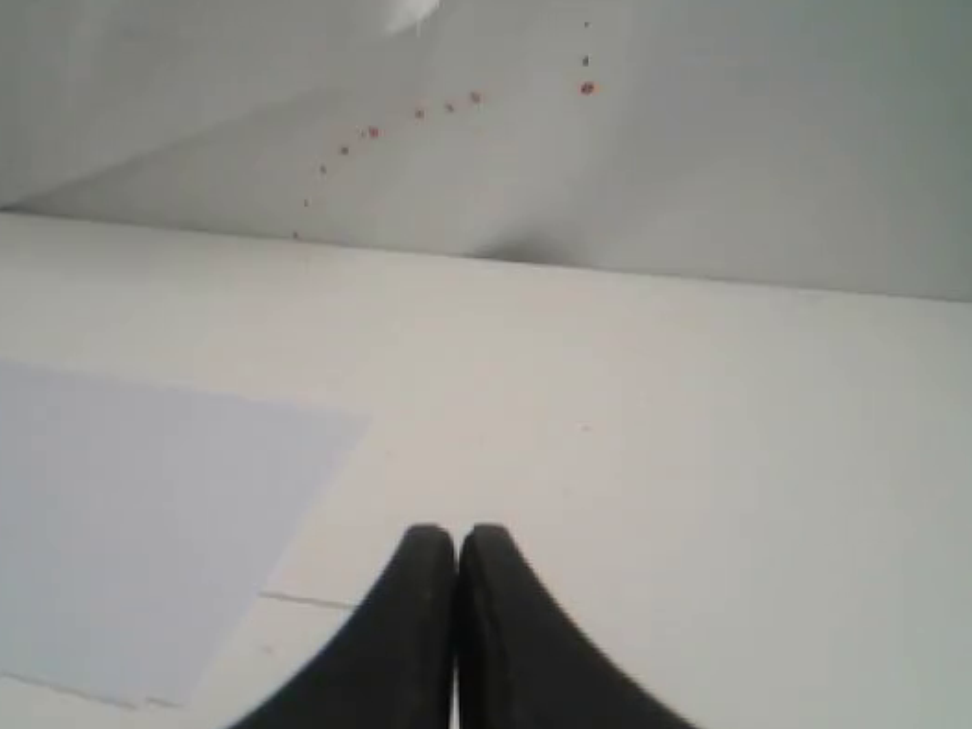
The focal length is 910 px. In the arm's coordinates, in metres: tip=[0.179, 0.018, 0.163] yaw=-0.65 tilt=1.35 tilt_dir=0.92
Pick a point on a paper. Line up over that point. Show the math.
Paper: at (72, 532)
Going straight down, the gripper lands: below the image
Gap right in the image ≈ -0.169 m
Gap up in the image ≈ 0.235 m
Image right, in the arm's axes = (cos(yaw), sin(yaw)) = (cos(-0.65), sin(-0.65)) = (0.796, -0.605)
Image up, in the arm's axes = (-sin(yaw), cos(yaw)) = (0.605, 0.796)
Move = gap right * image right + gap up * image up = -0.169 * (0.796, -0.605) + 0.235 * (0.605, 0.796) = (0.008, 0.289) m
Goal = tip + move = (0.179, 0.018) + (0.008, 0.289) = (0.187, 0.307) m
Length of the move = sqrt(0.008^2 + 0.289^2) = 0.289 m
Lined up already (within 0.02 m)? 0.289 >= 0.02, so no
